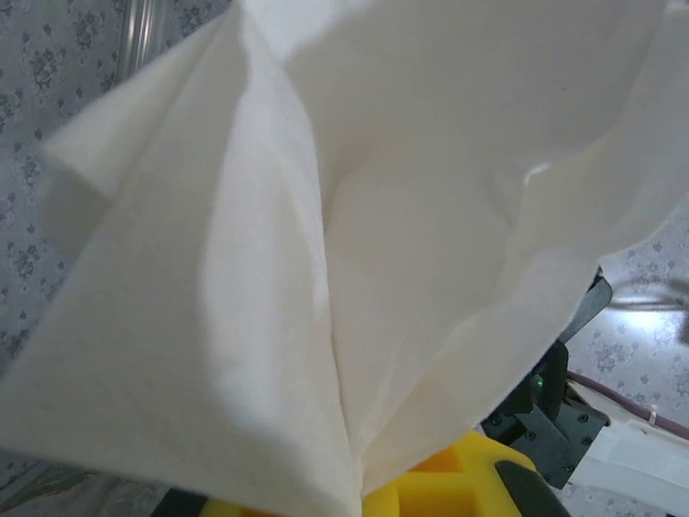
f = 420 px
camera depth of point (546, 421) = 26cm
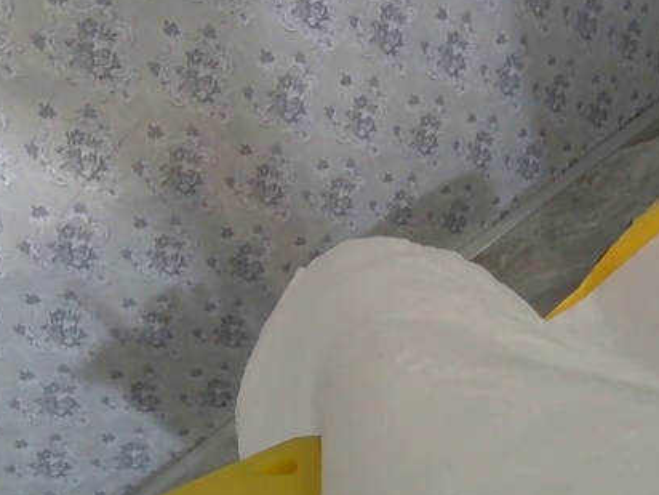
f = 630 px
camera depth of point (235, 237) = 62cm
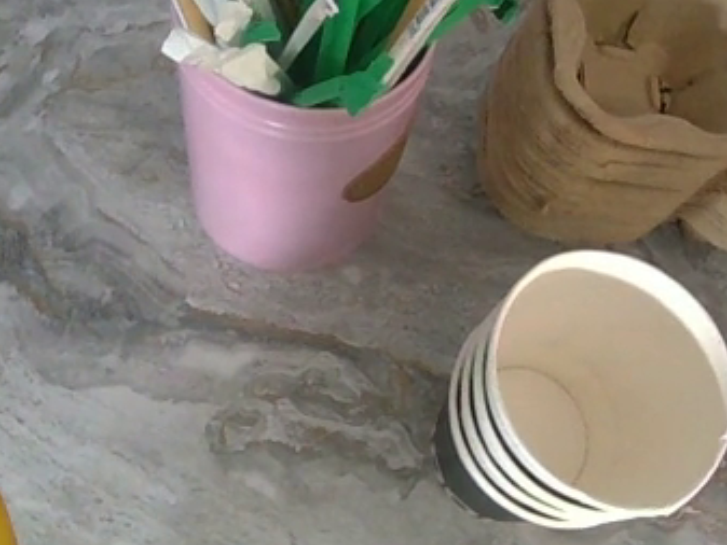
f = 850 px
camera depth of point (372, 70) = 28cm
